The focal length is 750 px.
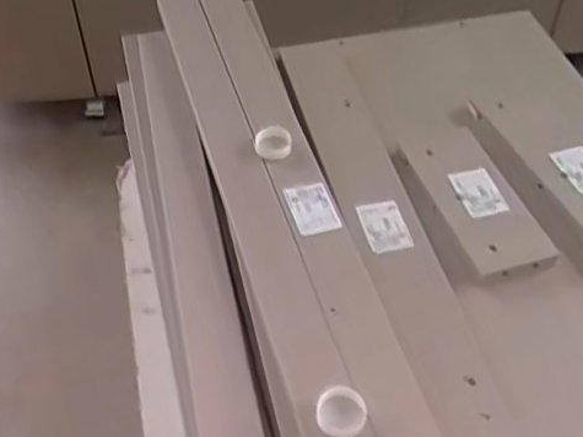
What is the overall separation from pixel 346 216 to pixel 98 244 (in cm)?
102.8

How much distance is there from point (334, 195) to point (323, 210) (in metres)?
0.024

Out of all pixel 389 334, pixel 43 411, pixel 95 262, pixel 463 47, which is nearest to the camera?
pixel 389 334

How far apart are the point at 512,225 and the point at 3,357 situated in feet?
3.304

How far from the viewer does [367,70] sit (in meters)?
0.894

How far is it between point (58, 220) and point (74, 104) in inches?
10.72

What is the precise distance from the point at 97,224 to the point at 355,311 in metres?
1.118

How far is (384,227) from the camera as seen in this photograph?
72.4 cm

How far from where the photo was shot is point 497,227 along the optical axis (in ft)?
2.400

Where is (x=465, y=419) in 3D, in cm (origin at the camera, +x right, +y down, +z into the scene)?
(13.5, 15.6, 59.1)

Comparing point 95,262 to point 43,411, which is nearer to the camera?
point 43,411

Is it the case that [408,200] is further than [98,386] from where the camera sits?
No

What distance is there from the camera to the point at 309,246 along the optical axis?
26.80 inches

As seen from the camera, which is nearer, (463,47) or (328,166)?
(328,166)

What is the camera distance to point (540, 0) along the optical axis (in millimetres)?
1789

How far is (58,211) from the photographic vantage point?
1.680 meters

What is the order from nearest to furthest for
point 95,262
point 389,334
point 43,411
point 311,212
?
point 389,334 < point 311,212 < point 43,411 < point 95,262

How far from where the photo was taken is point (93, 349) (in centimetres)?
134.2

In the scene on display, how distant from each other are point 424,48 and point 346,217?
1.008 ft

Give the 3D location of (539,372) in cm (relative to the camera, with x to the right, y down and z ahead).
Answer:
(20.4, 12.7, 63.2)

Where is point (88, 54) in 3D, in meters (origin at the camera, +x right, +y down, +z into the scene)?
(-0.545, -0.441, 1.998)

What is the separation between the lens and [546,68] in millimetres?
850

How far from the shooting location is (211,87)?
2.818ft
